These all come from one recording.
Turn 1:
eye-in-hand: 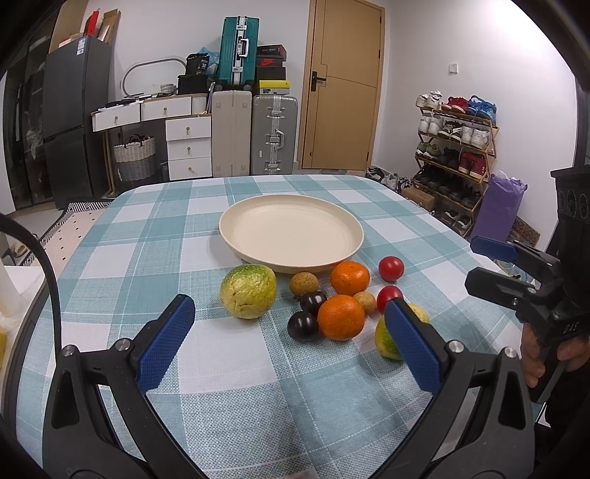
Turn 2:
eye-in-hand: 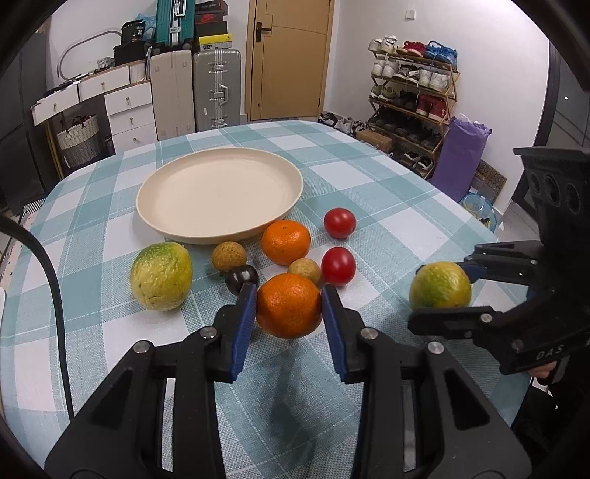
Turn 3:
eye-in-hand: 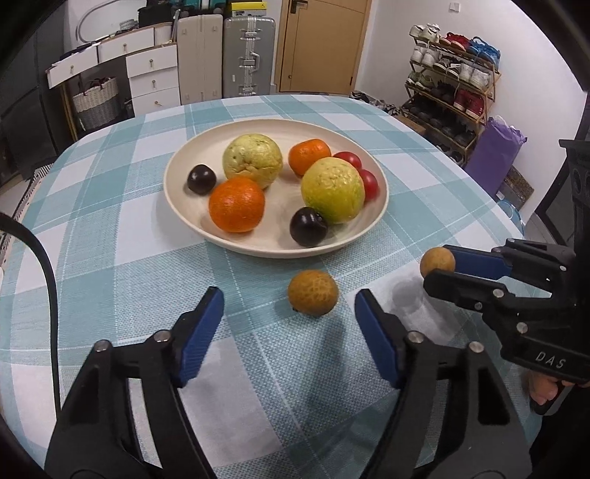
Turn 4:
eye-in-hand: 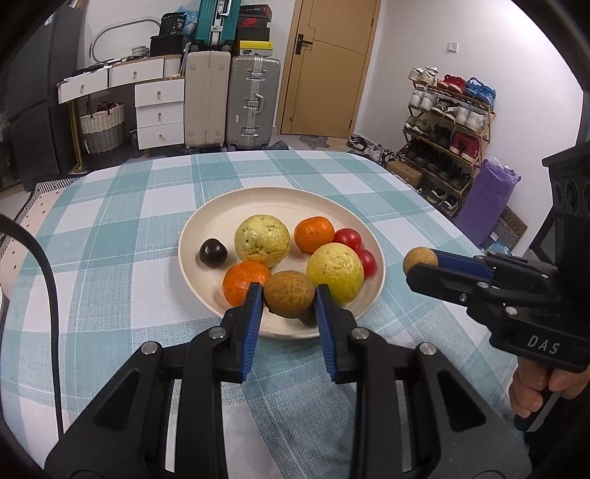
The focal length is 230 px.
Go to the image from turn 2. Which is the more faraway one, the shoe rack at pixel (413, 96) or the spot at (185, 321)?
The shoe rack at pixel (413, 96)
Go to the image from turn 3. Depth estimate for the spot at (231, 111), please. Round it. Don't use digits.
Thirty-four centimetres
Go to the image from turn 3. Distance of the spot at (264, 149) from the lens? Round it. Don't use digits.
Sixteen centimetres
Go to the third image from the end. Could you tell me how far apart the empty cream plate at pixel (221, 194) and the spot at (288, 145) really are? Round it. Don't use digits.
Twenty centimetres
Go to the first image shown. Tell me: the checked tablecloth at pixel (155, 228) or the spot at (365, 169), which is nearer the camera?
The checked tablecloth at pixel (155, 228)
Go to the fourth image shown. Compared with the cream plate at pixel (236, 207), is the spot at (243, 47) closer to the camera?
No
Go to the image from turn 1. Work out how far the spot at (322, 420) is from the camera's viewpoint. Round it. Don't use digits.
Twelve centimetres
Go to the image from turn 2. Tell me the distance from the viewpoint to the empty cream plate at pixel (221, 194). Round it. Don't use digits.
Twenty-seven centimetres
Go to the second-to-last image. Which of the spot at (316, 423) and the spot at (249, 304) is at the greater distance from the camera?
The spot at (249, 304)
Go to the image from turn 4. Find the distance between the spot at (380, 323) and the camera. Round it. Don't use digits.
Eighteen centimetres
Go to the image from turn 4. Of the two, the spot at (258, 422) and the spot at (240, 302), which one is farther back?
The spot at (240, 302)
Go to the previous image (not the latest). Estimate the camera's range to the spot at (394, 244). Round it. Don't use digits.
Eighteen centimetres
